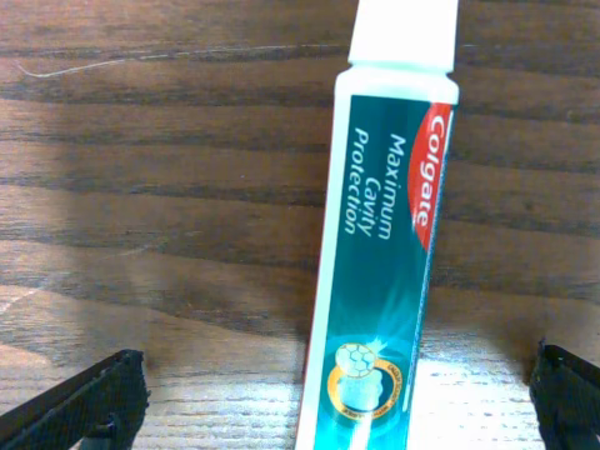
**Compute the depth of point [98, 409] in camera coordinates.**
0.08 meters.

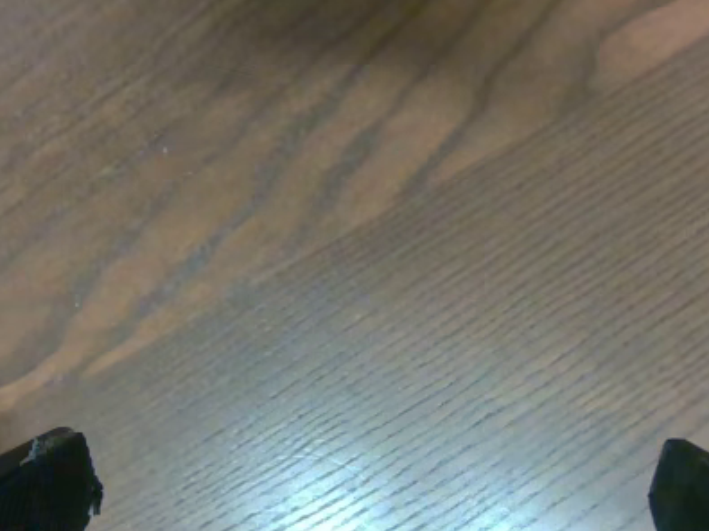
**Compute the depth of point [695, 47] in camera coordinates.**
0.20 meters.

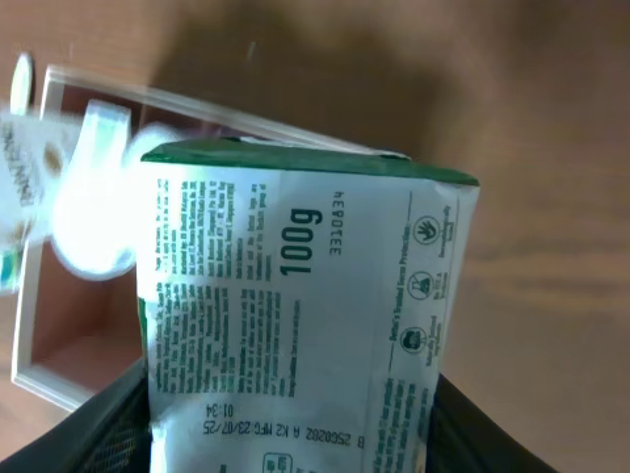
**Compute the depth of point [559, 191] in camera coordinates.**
0.26 meters.

